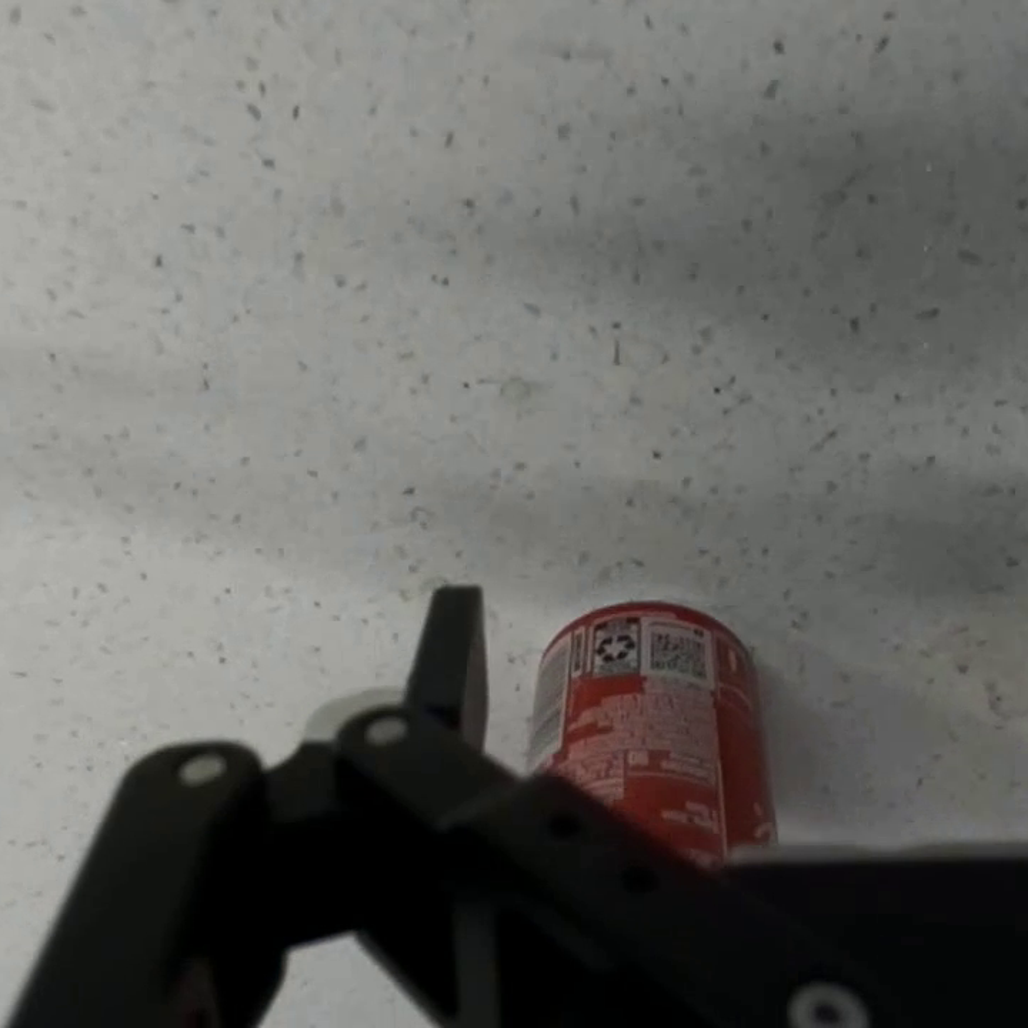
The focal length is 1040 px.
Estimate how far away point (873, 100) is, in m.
0.195
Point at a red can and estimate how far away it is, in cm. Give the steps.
Position in the image: (657, 701)
Edge pixels: (529, 752), (761, 720)
Size in the image = √((761 - 529)² + (752 - 720)²) = 234 px
Physical size ≈ 5.4 cm
Depth = focal length × physical size / size in the image = 1040 × 5.4 / 234 = 24.0 cm
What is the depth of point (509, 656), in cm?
27.4
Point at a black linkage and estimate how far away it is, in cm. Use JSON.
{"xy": [500, 821], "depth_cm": 9.0}
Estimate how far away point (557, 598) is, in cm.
26.3
